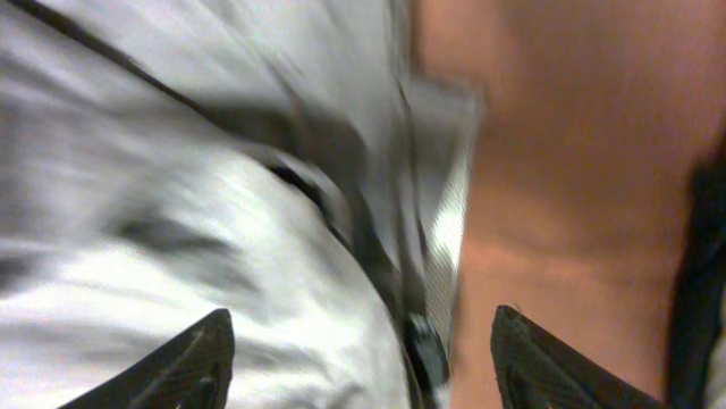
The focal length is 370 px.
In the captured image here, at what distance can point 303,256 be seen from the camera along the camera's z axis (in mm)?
189

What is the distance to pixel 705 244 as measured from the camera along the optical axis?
188mm

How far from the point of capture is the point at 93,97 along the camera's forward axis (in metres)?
0.196

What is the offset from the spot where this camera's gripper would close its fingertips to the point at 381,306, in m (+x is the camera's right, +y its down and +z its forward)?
(0.012, 0.019, 0.097)

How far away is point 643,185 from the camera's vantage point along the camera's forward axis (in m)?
0.199

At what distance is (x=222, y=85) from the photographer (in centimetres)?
19.8

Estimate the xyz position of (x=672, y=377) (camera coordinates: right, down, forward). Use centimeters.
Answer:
(16.6, 9.3, 19.3)

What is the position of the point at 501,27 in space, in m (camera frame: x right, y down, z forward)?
(0.077, -0.095, 0.198)

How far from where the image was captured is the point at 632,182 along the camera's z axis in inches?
7.83

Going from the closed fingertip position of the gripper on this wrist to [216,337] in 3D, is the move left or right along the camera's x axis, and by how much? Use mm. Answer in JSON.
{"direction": "left", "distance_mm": 33}

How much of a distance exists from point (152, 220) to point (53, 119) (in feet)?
0.248

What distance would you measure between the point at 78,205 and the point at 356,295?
154 mm

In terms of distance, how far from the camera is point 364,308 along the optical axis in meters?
0.192

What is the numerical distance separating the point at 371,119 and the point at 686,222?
18.0cm

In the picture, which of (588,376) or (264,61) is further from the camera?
(264,61)

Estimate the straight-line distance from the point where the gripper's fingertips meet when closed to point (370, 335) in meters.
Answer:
0.104

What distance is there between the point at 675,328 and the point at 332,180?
19.9 centimetres

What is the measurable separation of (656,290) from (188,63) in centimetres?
28.3

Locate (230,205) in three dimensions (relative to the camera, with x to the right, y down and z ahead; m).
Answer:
(-0.067, 0.001, 0.191)

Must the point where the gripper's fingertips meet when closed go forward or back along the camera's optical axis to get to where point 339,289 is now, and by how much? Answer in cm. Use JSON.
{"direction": "forward", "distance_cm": 9.6}

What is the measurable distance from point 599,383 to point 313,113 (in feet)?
0.559

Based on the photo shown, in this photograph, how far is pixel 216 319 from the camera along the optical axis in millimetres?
86

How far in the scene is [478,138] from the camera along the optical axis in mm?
199
